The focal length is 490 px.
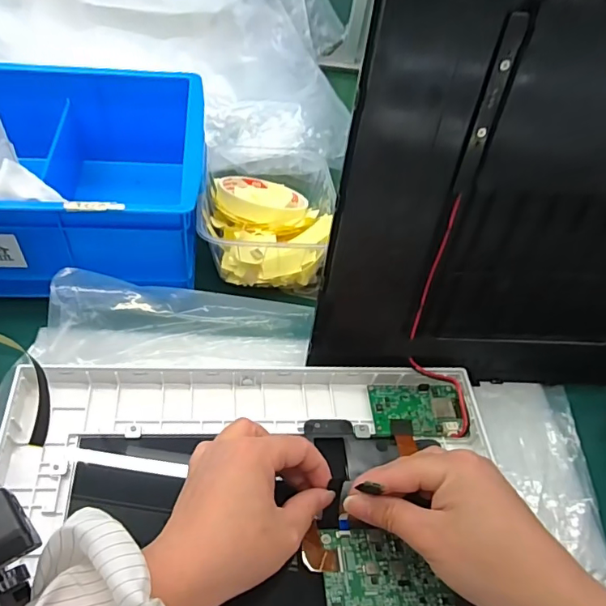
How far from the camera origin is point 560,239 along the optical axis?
32.3 centimetres

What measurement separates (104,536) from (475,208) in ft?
0.840

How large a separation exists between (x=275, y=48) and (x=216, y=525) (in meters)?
0.626

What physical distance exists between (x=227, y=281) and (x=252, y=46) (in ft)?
1.281

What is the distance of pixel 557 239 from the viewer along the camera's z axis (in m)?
0.322

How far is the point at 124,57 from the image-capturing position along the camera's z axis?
1.923 feet

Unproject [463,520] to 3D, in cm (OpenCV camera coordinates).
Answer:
(7.2, 10.0, 21.5)

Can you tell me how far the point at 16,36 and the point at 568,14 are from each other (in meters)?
0.538

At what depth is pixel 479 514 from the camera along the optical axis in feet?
0.695

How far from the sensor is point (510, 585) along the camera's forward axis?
0.643ft

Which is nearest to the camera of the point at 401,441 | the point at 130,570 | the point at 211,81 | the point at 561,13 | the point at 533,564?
the point at 130,570

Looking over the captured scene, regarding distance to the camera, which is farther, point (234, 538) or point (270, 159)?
point (270, 159)

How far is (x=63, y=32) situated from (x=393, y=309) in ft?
1.723

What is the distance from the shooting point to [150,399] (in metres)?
0.315

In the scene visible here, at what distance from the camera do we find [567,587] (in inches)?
7.50

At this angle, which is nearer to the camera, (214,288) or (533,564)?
(533,564)

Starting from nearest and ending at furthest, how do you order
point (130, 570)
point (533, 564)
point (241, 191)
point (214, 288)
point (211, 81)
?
point (130, 570) → point (533, 564) → point (214, 288) → point (241, 191) → point (211, 81)

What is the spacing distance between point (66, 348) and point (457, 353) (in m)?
0.274

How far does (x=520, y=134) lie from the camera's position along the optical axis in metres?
0.282

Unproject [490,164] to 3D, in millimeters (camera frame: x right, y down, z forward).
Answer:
(95, -67, 288)

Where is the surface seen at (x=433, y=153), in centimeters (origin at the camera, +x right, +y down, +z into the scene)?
(6.2, -6.9, 27.2)

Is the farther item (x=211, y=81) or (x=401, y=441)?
(x=211, y=81)

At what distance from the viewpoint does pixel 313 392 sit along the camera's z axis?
1.113ft
